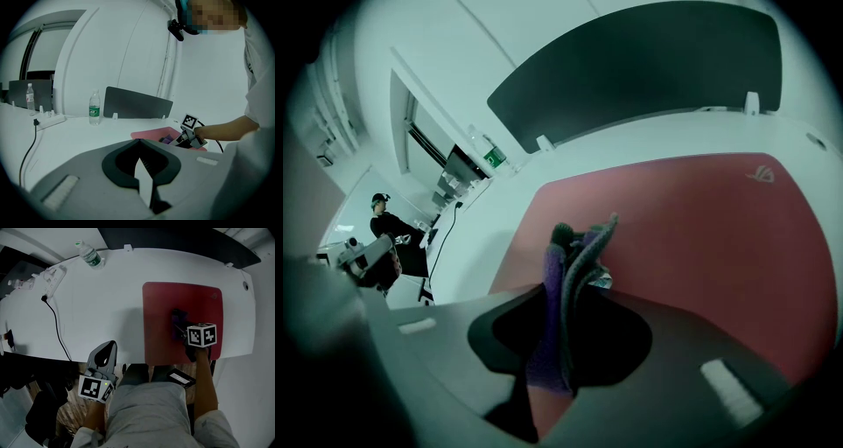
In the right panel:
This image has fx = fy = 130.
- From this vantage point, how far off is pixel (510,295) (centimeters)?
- Approximately 7.3 centimetres
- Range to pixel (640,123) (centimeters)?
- Approximately 24.9 centimetres
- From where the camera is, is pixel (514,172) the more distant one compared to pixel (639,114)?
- Yep
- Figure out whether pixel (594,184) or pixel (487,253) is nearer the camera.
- Pixel (594,184)
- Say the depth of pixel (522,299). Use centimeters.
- Approximately 7.1 centimetres
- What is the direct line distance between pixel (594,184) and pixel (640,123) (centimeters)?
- Approximately 23.1 centimetres
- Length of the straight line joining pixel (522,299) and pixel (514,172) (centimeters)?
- Approximately 45.4 centimetres
